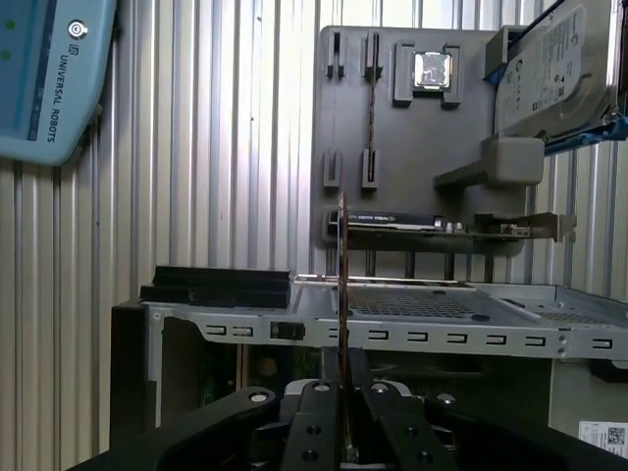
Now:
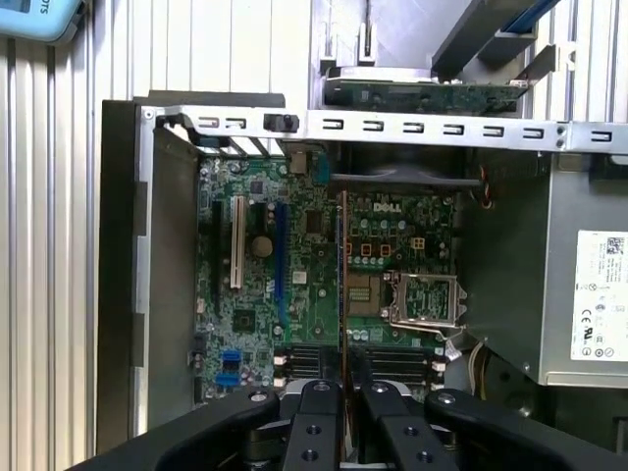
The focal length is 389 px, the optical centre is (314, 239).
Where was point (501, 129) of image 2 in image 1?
[504, 337]
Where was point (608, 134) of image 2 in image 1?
[609, 342]
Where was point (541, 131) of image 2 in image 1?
[543, 339]
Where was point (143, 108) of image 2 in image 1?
[152, 309]
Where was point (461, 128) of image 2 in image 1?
[464, 336]
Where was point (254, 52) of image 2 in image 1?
[258, 170]
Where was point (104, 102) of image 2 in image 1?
[113, 308]
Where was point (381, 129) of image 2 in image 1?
[385, 337]
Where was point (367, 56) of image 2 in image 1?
[370, 182]
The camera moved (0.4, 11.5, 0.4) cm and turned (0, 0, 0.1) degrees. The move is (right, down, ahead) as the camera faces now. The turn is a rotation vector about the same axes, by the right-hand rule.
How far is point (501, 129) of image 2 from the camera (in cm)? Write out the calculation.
Same point in image 1: (504, 337)
Lens distortion: small
Without the rotation = (504, 337) rotated by (0, 0, -0.1) degrees = (504, 337)
Disparity in y = 337 − 129 = 208 px
Pixels from centre = 337 − 239 = 98 px
Depth = (focal length × move down − pixels from centre × move ahead) ÷ disparity = (389 × 11.5 − 98 × 0.4) ÷ 208 = (4473.5 − 39.2) ÷ 208 = 4434.3 ÷ 208 = 21.3 cm
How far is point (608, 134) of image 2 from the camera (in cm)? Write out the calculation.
Same point in image 1: (609, 342)
Lens distortion: small
Without the rotation = (609, 342) rotated by (0, 0, -0.1) degrees = (609, 341)
Disparity in y = 341 − 134 = 207 px
Pixels from centre = 341 − 239 = 102 px
Depth = (focal length × move down − pixels from centre × move ahead) ÷ disparity = (389 × 11.5 − 102 × 0.4) ÷ 207 = (4473.5 − 40.8) ÷ 207 = 4432.7 ÷ 207 = 21.4 cm
